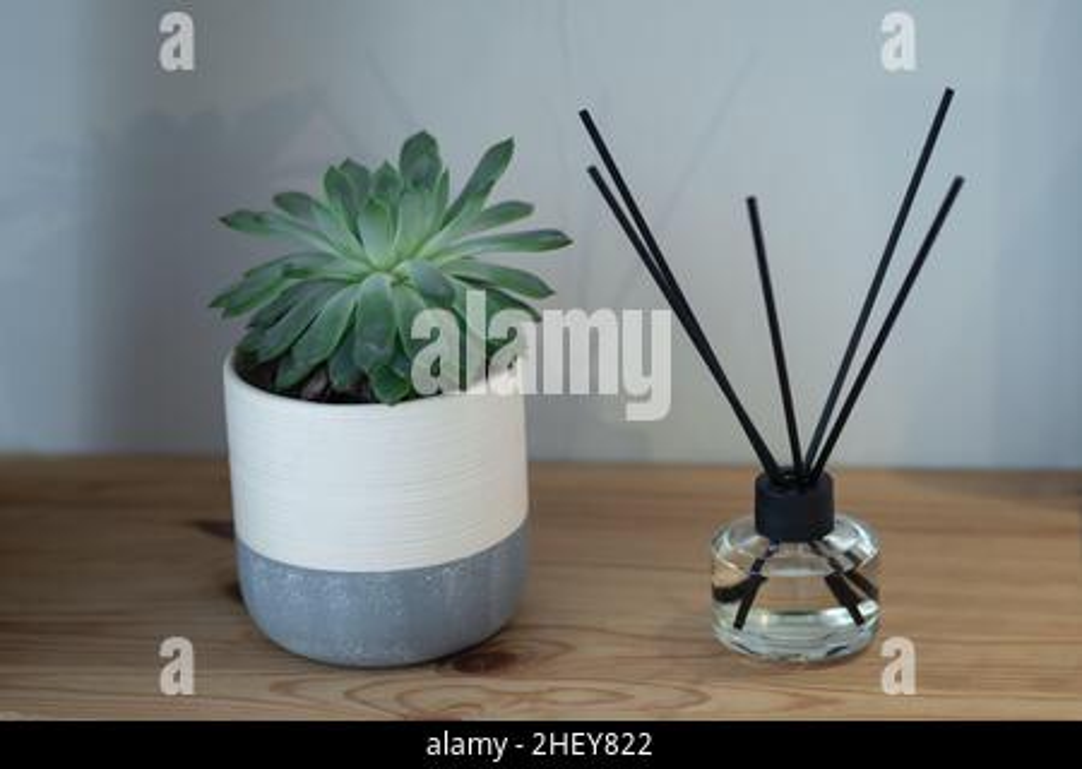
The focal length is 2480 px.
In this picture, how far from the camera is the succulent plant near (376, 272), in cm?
It's 90.7 cm away.

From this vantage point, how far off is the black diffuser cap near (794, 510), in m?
Roughly 0.910 m.

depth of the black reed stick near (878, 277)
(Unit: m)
The camera is 0.915 m from the black reed stick near (878, 277).

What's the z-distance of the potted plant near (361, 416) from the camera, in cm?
It's 87.9 cm away.

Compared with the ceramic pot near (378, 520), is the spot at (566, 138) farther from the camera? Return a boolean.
true

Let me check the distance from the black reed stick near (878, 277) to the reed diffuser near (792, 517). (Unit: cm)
Looks like 9.4 cm.

